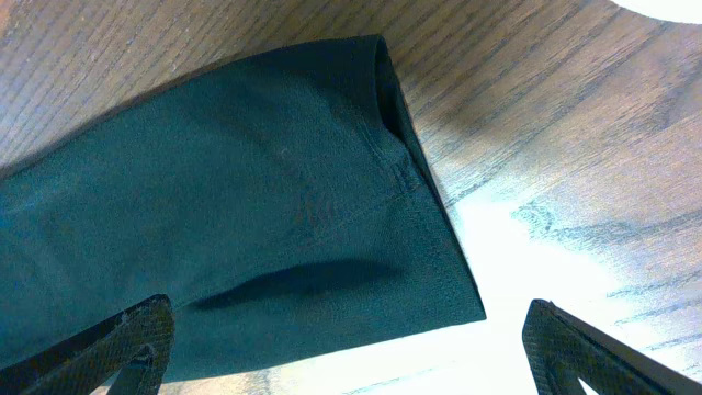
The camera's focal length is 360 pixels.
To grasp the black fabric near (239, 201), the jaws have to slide left.
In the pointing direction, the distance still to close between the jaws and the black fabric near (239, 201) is 71mm.
